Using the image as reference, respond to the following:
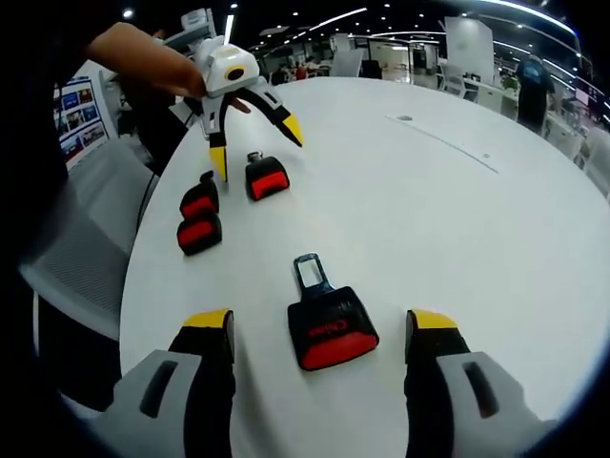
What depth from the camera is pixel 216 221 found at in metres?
0.212

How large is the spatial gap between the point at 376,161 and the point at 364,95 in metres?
0.527

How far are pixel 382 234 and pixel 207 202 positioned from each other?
0.207 meters

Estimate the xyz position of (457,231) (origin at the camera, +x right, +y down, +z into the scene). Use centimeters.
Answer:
(15.0, 0.7, 16.9)

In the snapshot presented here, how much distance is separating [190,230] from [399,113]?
1.797 ft

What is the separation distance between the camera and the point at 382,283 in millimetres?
150

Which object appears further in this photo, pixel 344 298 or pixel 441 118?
pixel 441 118

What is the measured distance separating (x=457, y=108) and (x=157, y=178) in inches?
40.11

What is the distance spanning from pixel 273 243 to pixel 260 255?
1.7 centimetres

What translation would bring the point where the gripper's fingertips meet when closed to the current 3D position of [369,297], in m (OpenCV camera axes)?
(0.040, -0.006, 0.019)

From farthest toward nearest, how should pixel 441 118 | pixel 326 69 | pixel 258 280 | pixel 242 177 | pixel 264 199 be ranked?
1. pixel 326 69
2. pixel 441 118
3. pixel 242 177
4. pixel 264 199
5. pixel 258 280

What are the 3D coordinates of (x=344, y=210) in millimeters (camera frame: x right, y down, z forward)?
(36, -15, 217)

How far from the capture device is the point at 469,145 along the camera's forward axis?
296mm

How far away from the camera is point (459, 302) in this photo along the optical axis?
0.396 ft

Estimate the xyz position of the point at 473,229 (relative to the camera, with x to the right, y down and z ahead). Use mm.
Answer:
(173, 5, 166)

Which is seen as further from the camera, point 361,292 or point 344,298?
point 361,292

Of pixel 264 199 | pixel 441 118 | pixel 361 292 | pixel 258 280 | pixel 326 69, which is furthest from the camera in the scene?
pixel 326 69

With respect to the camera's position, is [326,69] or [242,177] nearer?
[242,177]

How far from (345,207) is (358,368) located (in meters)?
0.161

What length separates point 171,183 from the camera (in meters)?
0.378

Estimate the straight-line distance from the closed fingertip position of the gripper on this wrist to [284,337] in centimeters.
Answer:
3.3

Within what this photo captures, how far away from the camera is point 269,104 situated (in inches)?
9.79

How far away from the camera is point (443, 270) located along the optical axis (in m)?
0.145

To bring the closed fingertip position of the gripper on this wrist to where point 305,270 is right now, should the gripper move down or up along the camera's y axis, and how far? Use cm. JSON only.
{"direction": "up", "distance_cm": 2.5}

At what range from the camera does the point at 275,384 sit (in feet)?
0.348

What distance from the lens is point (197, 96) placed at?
0.229m

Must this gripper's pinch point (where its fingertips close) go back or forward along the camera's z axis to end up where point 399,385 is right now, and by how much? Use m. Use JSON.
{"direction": "back", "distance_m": 0.034}
